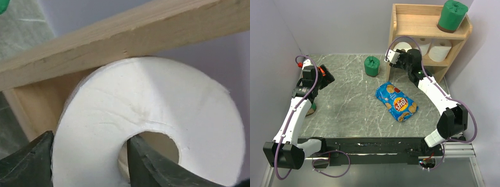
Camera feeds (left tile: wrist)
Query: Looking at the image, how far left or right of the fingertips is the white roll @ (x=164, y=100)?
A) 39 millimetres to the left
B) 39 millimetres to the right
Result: B) 39 millimetres to the right
